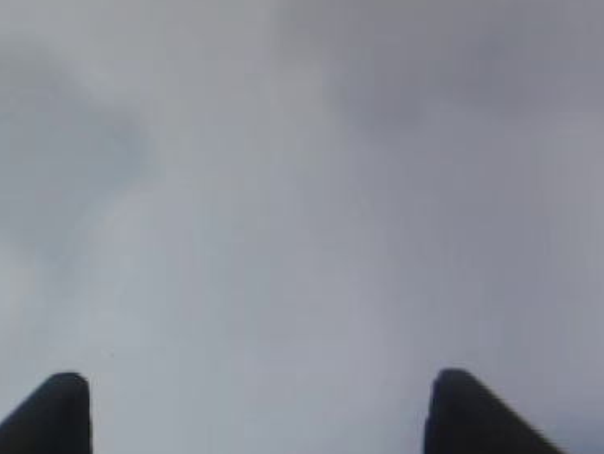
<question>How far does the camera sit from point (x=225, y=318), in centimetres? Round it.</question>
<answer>27cm</answer>
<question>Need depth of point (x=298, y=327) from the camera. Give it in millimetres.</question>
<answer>276mm</answer>
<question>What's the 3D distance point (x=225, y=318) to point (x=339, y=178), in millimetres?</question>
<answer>61mm</answer>
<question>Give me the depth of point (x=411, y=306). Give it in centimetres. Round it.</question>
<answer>28cm</answer>
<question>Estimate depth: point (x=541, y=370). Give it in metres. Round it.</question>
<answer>0.30m</answer>
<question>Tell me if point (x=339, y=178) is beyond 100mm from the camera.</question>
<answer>yep</answer>
